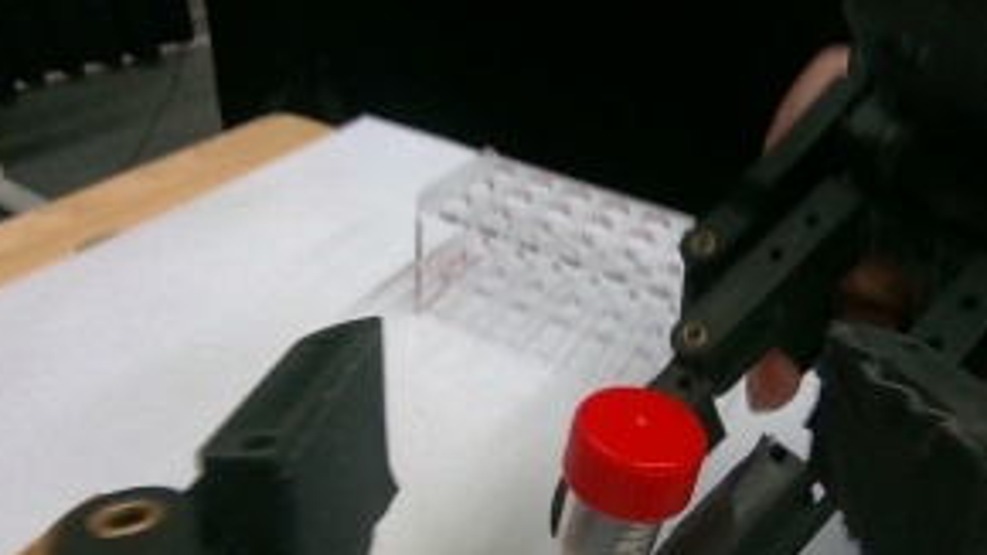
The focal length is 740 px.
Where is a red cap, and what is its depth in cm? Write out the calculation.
Pixel: (638, 437)
Edges: (612, 517), (654, 391)
Apparent size = sqrt((654 - 612)^2 + (517 - 391)^2) = 133 px
Physical size ≈ 2.0 cm
Depth = focal length * physical size / apparent size = 740 * 2.0 / 133 = 11.1 cm
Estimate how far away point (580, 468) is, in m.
0.112
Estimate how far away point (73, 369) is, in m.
0.361
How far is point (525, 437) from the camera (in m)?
0.360
